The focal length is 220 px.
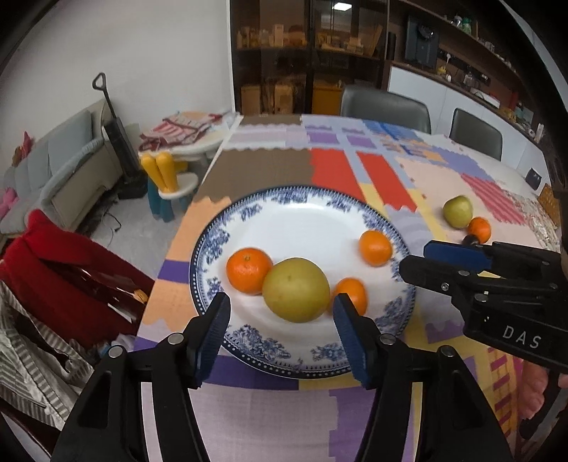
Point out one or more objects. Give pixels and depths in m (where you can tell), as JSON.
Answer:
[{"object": "blue-and-white plate", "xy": [284, 359], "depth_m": 0.142}, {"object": "orange", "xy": [350, 295]}, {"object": "big yellow fruit", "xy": [296, 290], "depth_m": 0.144}]

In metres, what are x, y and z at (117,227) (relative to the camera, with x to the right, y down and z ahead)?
(-1.234, -0.108, 1.306)

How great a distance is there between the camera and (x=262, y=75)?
102.3 centimetres

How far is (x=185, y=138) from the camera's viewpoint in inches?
41.81

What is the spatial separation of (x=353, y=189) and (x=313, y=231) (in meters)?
0.115

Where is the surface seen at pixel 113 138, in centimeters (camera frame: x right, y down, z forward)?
(-130.3, -79.9, 117.5)

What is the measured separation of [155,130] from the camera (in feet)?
3.601

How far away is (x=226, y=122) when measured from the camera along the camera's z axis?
43.51 inches

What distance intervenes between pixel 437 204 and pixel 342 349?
0.947 ft

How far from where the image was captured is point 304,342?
15.4 centimetres

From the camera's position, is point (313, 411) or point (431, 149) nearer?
point (313, 411)

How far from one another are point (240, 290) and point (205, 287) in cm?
3.3

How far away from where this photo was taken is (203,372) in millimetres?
68

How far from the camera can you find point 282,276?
149 mm

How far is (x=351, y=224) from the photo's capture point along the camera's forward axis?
24.2 centimetres

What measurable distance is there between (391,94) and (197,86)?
1304 mm

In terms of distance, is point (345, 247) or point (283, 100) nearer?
point (345, 247)

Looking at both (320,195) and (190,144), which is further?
(190,144)
